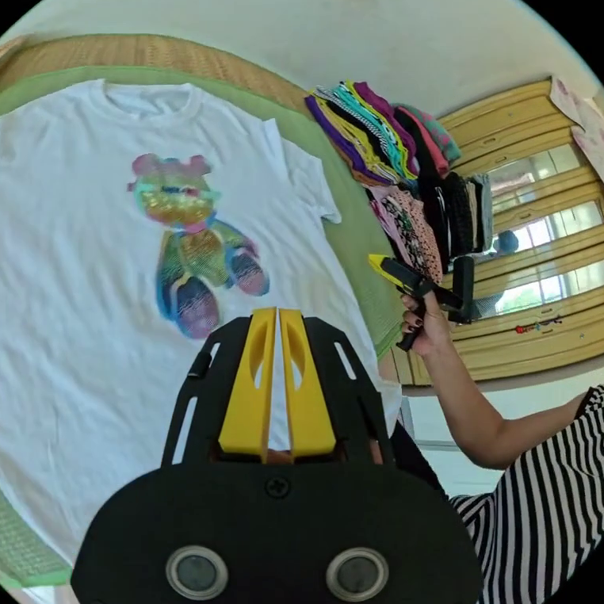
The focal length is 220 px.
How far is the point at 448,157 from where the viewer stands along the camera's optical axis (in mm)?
1169

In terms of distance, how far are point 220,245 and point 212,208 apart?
0.237 ft

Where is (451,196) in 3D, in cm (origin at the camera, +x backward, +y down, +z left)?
(-123.1, -71.5, -101.1)

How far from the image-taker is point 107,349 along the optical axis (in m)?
0.182

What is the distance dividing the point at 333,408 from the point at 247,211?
0.395 metres

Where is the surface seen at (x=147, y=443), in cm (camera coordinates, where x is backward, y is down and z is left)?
(-17.9, 15.9, 17.2)

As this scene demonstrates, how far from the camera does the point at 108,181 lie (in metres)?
0.216

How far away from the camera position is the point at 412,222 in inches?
34.58

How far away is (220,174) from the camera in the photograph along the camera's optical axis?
367 millimetres

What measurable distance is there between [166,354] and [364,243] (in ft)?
2.180

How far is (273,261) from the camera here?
15.76 inches

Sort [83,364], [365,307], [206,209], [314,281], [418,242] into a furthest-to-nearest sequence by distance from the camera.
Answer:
[418,242]
[365,307]
[314,281]
[206,209]
[83,364]

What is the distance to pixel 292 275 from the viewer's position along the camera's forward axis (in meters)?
0.427

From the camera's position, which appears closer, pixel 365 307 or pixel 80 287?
pixel 80 287

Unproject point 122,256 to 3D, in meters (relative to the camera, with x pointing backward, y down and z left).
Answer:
(-0.220, -0.063, 0.223)

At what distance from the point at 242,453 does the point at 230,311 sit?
0.891 ft

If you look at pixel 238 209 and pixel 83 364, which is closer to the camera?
pixel 83 364

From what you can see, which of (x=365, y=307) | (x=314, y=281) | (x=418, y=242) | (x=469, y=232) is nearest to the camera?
(x=314, y=281)

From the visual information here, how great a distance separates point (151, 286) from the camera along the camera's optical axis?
0.788ft

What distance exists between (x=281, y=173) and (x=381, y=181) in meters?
0.689

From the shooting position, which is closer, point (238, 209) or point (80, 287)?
point (80, 287)

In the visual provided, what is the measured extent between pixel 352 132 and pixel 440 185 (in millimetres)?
888

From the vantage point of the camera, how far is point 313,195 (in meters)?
0.565
